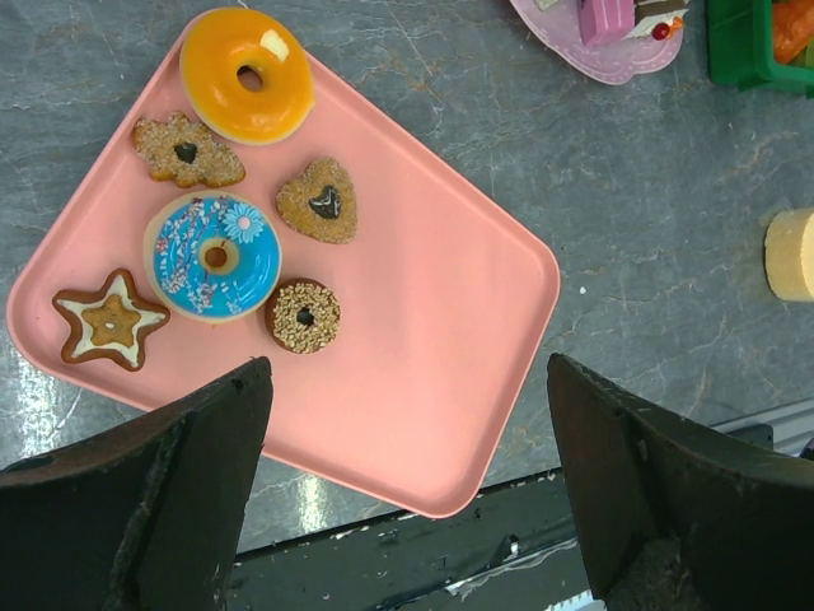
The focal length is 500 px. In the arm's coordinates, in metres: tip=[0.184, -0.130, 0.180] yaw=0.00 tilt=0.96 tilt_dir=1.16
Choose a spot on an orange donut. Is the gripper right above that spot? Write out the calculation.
Orange donut: pixel (235, 38)
Going straight down, the gripper lands at: (277, 339)
Error right in the image ≈ -0.025 m
Error up in the image ≈ 0.157 m
Image right, in the arm's axes = (cos(yaw), sin(yaw)) = (cos(0.00), sin(0.00)) = (1.000, 0.000)
Image up, in the arm's axes = (-sin(yaw), cos(yaw)) = (0.000, 1.000)
Move = error right × image right + error up × image up = -0.025 × (1.000, 0.000) + 0.157 × (0.000, 1.000) = (-0.025, 0.157) m
Target = tip + move = (0.184, -0.130) + (-0.025, 0.157) = (0.159, 0.027) m
Distance to move = √((-0.025)² + 0.157²) = 0.159 m
Lined up (within 0.02 m)? 0.159 ≥ 0.02, so no
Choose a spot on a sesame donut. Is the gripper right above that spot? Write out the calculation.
Sesame donut: pixel (300, 308)
Going straight down, the gripper lands at: (277, 339)
Error right in the image ≈ 0.014 m
Error up in the image ≈ 0.017 m
Image right, in the arm's axes = (cos(yaw), sin(yaw)) = (cos(0.00), sin(0.00)) = (1.000, 0.000)
Image up, in the arm's axes = (-sin(yaw), cos(yaw)) = (0.000, 1.000)
Move = error right × image right + error up × image up = 0.014 × (1.000, 0.000) + 0.017 × (0.000, 1.000) = (0.014, 0.017) m
Target = tip + move = (0.184, -0.130) + (0.014, 0.017) = (0.198, -0.113) m
Distance to move = √(0.014² + 0.017²) = 0.022 m
Lined up (within 0.02 m)? 0.022 ≥ 0.02, so no
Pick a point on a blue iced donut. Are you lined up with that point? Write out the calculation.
Blue iced donut: pixel (210, 245)
Going straight down, the gripper lands at: (277, 339)
Error right in the image ≈ -0.037 m
Error up in the image ≈ 0.051 m
Image right, in the arm's axes = (cos(yaw), sin(yaw)) = (cos(0.00), sin(0.00)) = (1.000, 0.000)
Image up, in the arm's axes = (-sin(yaw), cos(yaw)) = (0.000, 1.000)
Move = error right × image right + error up × image up = -0.037 × (1.000, 0.000) + 0.051 × (0.000, 1.000) = (-0.037, 0.051) m
Target = tip + move = (0.184, -0.130) + (-0.037, 0.051) = (0.147, -0.079) m
Distance to move = √((-0.037)² + 0.051²) = 0.063 m
Lined up (within 0.02 m)? 0.063 ≥ 0.02, so no
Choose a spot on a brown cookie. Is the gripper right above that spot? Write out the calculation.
Brown cookie: pixel (179, 149)
Going straight down, the gripper lands at: (277, 339)
Error right in the image ≈ -0.049 m
Error up in the image ≈ 0.102 m
Image right, in the arm's axes = (cos(yaw), sin(yaw)) = (cos(0.00), sin(0.00)) = (1.000, 0.000)
Image up, in the arm's axes = (-sin(yaw), cos(yaw)) = (0.000, 1.000)
Move = error right × image right + error up × image up = -0.049 × (1.000, 0.000) + 0.102 × (0.000, 1.000) = (-0.049, 0.102) m
Target = tip + move = (0.184, -0.130) + (-0.049, 0.102) = (0.135, -0.028) m
Distance to move = √((-0.049)² + 0.102²) = 0.113 m
Lined up (within 0.02 m)? 0.113 ≥ 0.02, so no
